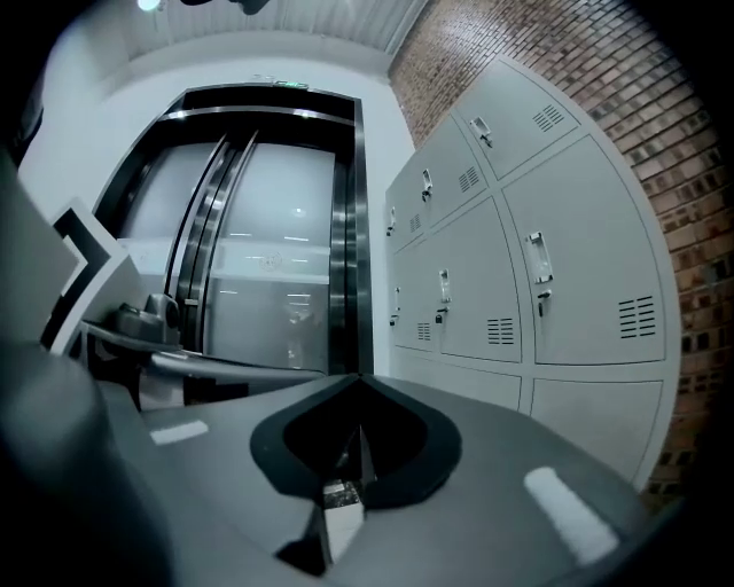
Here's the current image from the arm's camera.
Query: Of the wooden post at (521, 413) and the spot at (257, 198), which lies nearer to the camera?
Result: I don't see the wooden post anywhere in the frame.
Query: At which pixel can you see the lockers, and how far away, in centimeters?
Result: (516, 276), 31.2 centimetres
